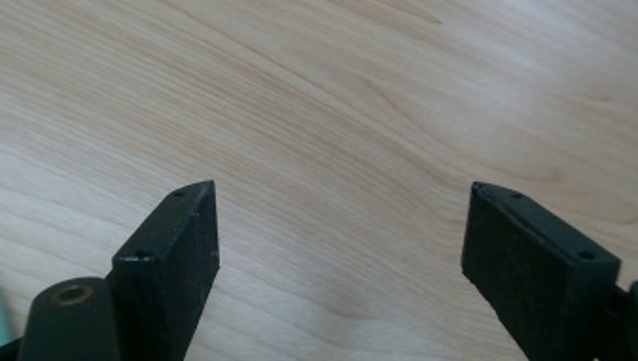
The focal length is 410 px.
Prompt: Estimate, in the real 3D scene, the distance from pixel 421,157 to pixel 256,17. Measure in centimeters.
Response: Roughly 9.6 cm in a straight line.

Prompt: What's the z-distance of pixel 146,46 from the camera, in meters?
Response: Depth: 0.165 m.

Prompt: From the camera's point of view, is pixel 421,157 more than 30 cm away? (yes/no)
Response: No

